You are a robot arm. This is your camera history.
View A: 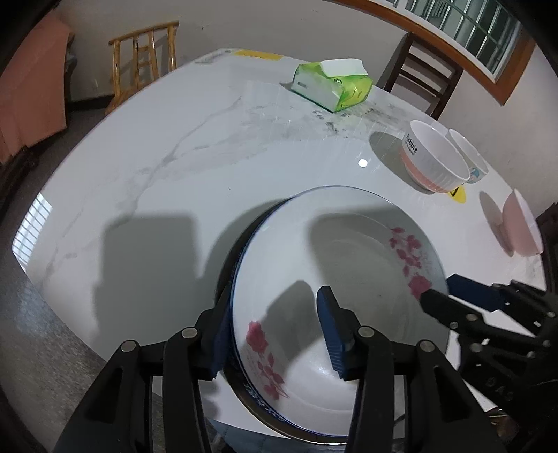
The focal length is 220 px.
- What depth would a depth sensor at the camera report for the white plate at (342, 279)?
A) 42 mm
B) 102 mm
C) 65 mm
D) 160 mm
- D) 160 mm
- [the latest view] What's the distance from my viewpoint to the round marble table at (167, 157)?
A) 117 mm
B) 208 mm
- B) 208 mm
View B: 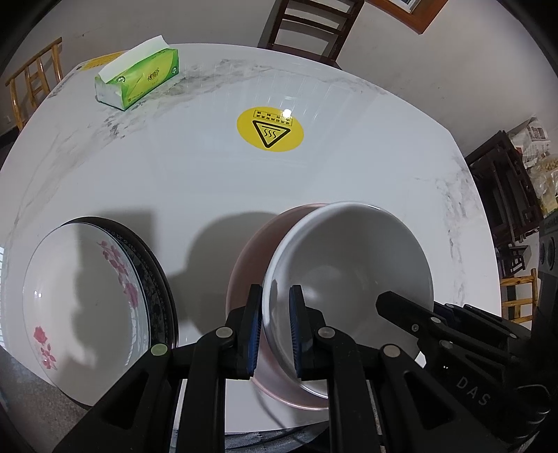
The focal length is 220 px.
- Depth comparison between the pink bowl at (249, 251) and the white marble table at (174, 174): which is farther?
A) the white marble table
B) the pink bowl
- A) the white marble table
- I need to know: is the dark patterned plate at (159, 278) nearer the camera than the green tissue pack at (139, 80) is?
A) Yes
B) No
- A) Yes
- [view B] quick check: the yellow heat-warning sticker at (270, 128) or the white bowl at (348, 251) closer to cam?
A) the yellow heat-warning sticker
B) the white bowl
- B) the white bowl
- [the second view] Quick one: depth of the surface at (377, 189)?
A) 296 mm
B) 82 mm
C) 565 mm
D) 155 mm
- A) 296 mm
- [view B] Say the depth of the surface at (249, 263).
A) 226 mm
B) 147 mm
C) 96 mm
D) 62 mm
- B) 147 mm
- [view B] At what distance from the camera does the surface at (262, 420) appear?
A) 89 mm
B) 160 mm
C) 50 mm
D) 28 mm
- B) 160 mm
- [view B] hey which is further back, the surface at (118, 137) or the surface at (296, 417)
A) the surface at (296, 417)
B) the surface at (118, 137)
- B) the surface at (118, 137)
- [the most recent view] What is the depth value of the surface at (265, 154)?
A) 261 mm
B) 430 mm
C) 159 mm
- A) 261 mm
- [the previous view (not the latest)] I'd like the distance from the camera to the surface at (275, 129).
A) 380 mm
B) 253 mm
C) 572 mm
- B) 253 mm
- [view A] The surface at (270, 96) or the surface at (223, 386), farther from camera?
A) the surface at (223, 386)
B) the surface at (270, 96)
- B) the surface at (270, 96)
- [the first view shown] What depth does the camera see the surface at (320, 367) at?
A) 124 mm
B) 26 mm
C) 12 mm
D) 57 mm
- A) 124 mm
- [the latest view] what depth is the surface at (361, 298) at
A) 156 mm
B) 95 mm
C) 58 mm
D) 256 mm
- A) 156 mm
